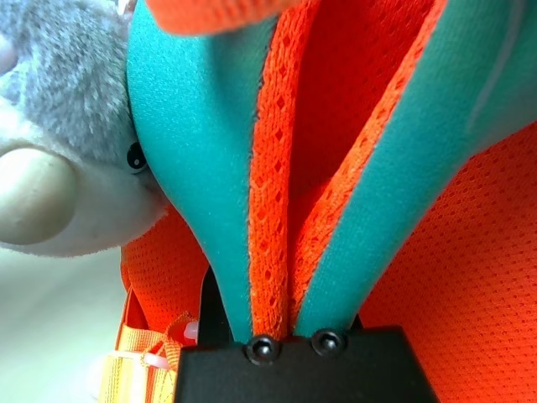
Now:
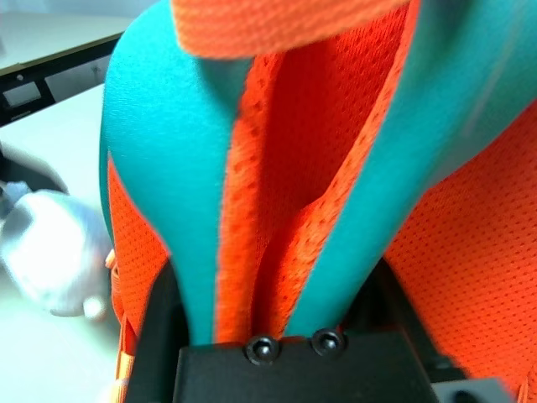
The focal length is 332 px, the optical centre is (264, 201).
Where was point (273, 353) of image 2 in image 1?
on the gripper
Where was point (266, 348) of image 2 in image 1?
on the gripper
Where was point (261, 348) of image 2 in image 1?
on the gripper
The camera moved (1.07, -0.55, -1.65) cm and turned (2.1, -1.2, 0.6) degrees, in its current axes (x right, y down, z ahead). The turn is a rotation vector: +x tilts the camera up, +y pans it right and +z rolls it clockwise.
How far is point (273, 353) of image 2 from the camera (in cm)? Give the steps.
Same point in image 1: it moves with the camera, so can't triangulate
Estimated depth ≈ 6.5 cm
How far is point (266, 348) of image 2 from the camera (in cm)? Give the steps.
Same point in image 1: it moves with the camera, so can't triangulate
Estimated depth ≈ 6.6 cm
